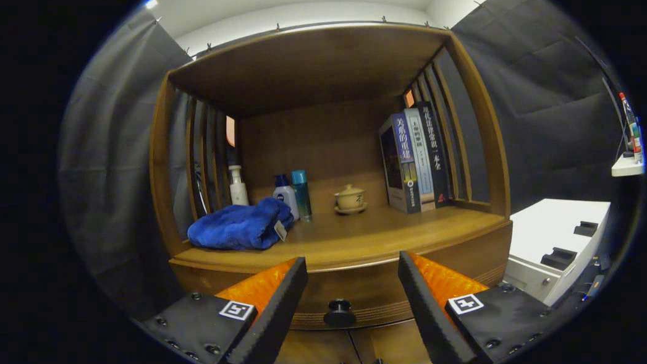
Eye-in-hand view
Input: What depth does the camera see the folded blue towel at (240, 225) at, in millimeters?
Output: 306 mm
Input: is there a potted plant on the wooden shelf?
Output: no, there isn't one
Input: How distant is the surface at (214, 164) from the small lidded teacup at (350, 198), in millimeters?
Output: 366 mm
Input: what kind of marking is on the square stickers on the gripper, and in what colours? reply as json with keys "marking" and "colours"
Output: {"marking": "blocky square tag pattern", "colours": ["black", "white"]}
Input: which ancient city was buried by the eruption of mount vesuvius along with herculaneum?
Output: pompeii
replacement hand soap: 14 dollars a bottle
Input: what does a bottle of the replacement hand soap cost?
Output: a bottle costs 14 dollars.
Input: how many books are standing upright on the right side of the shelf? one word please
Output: three
